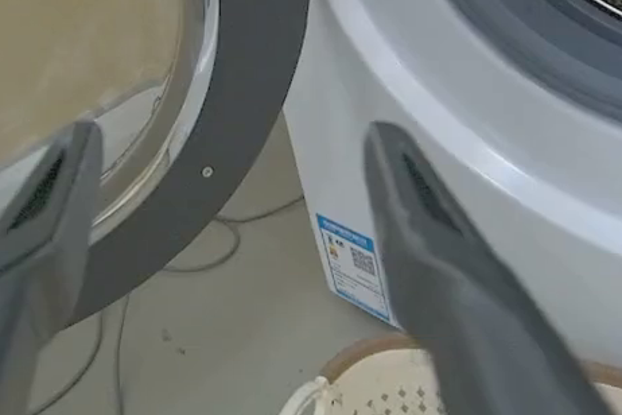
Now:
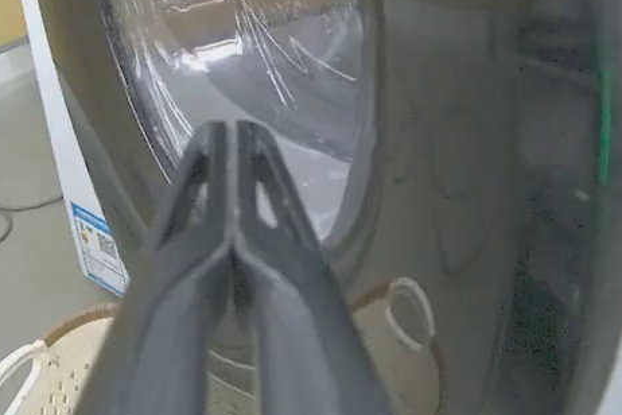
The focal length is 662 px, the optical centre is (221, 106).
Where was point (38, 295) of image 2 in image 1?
[281, 314]
